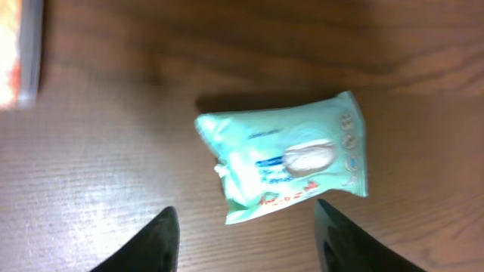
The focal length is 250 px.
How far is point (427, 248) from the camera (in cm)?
29.2
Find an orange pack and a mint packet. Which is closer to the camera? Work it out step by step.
Orange pack: pixel (17, 37), depth ≈ 11.0 cm
Mint packet: pixel (288, 150), depth ≈ 15.9 cm
Comparison: 11.0 < 15.9
Closer to the camera: orange pack
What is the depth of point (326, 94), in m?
0.201
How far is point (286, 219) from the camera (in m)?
0.209
